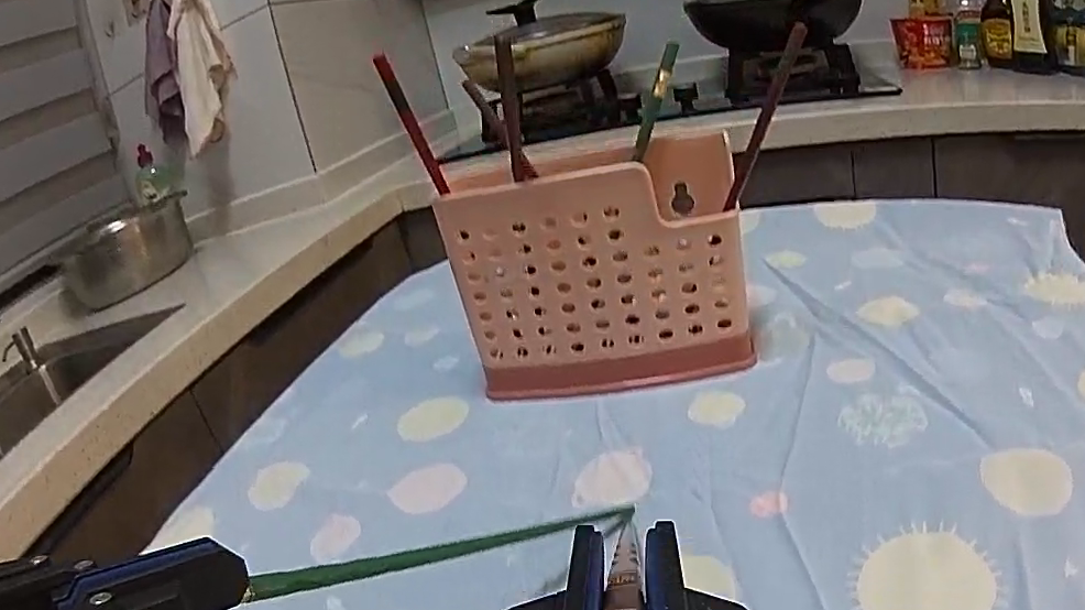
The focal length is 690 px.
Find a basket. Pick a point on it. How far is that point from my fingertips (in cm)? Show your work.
Where the fingertips would meet: at (632, 568), depth ≈ 12.9 cm
Basket: at (595, 273), depth ≈ 40.7 cm
Forward = object depth − fingertip depth = 40.7 − 12.9 = 27.8 cm
Right of the fingertips ≈ -2.0 cm
Down from the fingertips ≈ -10.0 cm
Distance = √(forward² + right² + down²) = √(27.8² + (-2.0)² + (-10.0)²) = 29.6 cm
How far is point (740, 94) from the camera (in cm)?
105.1
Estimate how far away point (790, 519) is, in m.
0.31
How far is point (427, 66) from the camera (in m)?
1.38
